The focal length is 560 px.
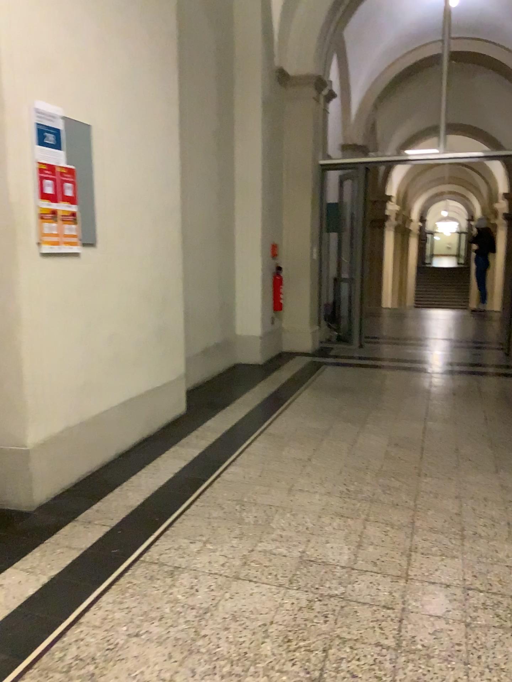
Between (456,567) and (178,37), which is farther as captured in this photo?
(178,37)

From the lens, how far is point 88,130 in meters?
2.86

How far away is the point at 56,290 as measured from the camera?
2705mm

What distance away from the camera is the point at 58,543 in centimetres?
230

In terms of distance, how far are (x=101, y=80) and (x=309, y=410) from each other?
2.57 meters

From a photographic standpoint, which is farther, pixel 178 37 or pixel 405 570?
pixel 178 37

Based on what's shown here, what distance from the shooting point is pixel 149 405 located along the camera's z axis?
144 inches

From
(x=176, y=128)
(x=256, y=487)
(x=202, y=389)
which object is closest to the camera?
(x=256, y=487)

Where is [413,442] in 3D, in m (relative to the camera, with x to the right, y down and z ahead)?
(0.99, 0.68, 3.53)

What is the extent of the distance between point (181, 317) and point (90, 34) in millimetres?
1856

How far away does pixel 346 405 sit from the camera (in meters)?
4.32

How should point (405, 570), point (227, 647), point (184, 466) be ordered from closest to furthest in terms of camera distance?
point (227, 647) < point (405, 570) < point (184, 466)

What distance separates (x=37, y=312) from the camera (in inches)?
103

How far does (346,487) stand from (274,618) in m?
1.11

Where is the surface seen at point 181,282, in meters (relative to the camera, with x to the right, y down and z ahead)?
(-0.52, -0.36, 4.00)

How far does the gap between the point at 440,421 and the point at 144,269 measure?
7.46ft

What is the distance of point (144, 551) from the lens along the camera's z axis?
7.37 feet

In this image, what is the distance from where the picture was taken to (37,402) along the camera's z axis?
265 centimetres

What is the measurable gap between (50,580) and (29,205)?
157cm

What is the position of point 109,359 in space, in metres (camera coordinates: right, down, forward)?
(-0.83, 0.15, 3.19)

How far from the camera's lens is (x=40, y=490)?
2.69 meters

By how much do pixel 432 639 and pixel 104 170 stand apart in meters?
2.61

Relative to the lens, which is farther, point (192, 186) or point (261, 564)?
point (192, 186)
